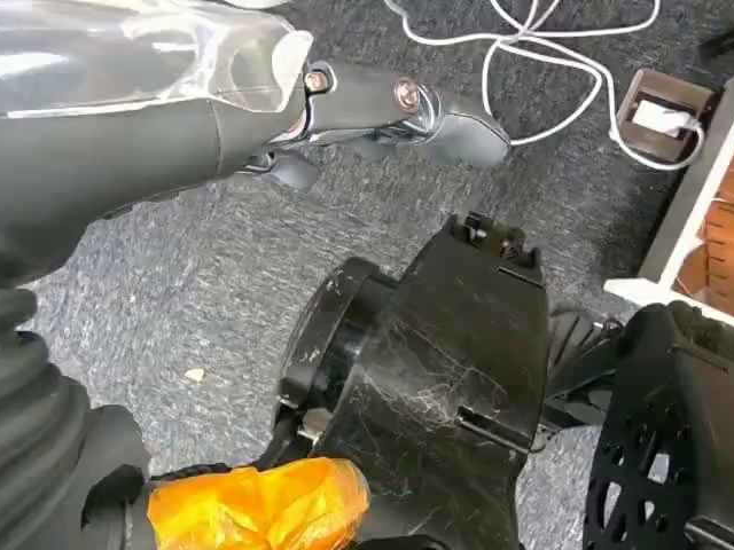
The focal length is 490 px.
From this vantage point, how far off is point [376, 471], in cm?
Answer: 19.1 cm.
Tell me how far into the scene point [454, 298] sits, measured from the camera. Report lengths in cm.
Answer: 28.3 cm.
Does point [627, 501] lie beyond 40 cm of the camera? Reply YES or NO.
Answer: NO.
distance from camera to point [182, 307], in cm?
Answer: 82.7 cm.
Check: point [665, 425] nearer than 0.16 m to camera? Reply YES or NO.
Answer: NO.
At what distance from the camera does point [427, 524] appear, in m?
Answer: 0.176 m.
